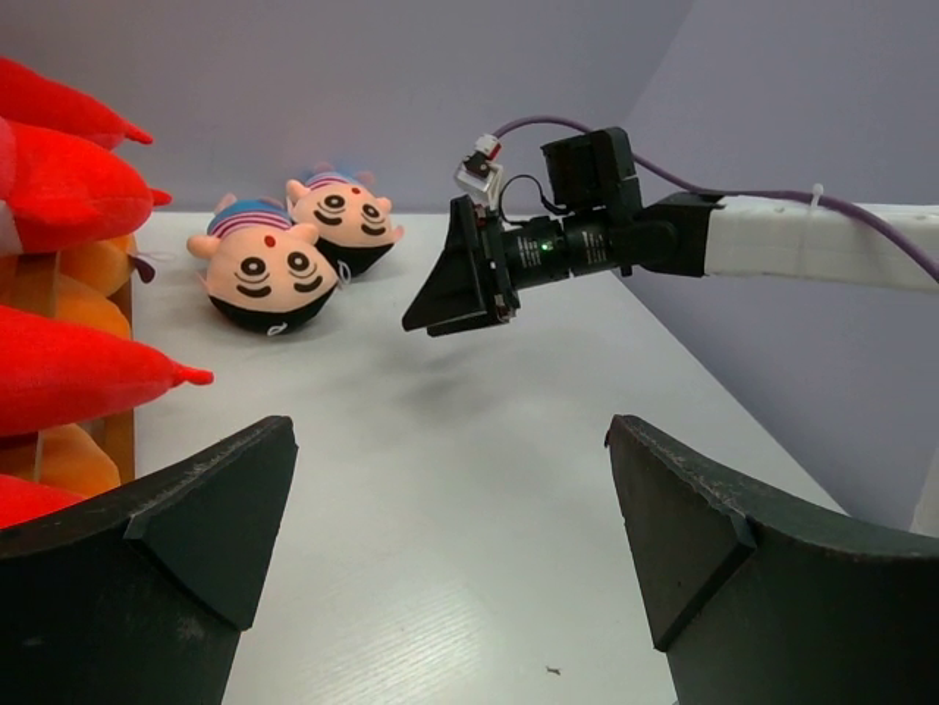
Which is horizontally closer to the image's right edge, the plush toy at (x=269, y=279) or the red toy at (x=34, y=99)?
the plush toy

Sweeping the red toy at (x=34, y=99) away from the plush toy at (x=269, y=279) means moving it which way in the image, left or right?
left

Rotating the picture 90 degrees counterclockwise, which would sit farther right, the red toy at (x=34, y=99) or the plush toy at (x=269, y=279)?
the plush toy

